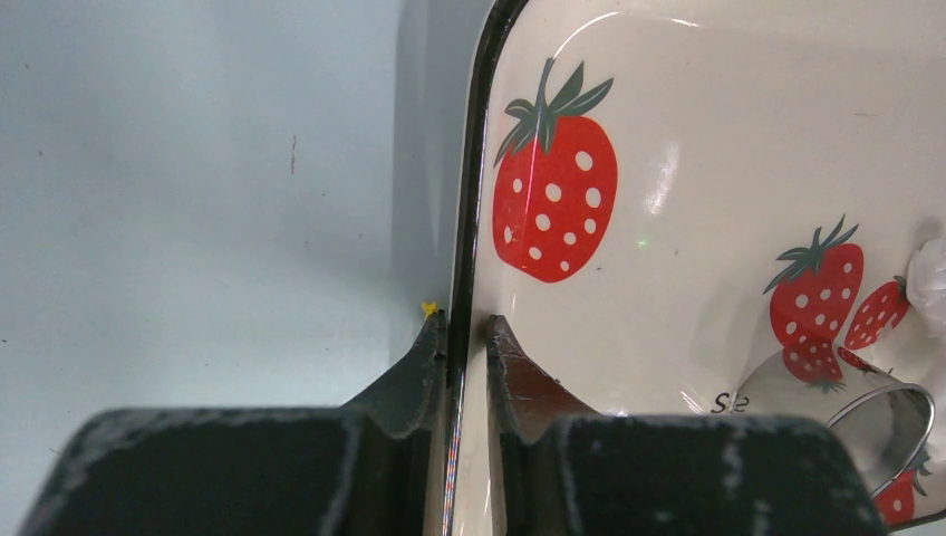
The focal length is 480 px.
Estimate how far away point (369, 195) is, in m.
0.128
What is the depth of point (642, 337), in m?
0.176
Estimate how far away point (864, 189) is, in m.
0.181
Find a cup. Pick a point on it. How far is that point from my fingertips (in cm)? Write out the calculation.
Where the fingertips would meet: at (471, 330), depth ≈ 14.9 cm
Cup: at (812, 382), depth ≈ 18.8 cm
Forward = object depth − fingertip depth = 18.8 − 14.9 = 3.9 cm
Right of the fingertips ≈ 13.4 cm
Down from the fingertips ≈ 2.6 cm
Straight-line distance = √(forward² + right² + down²) = √(3.9² + 13.4² + 2.6²) = 14.2 cm
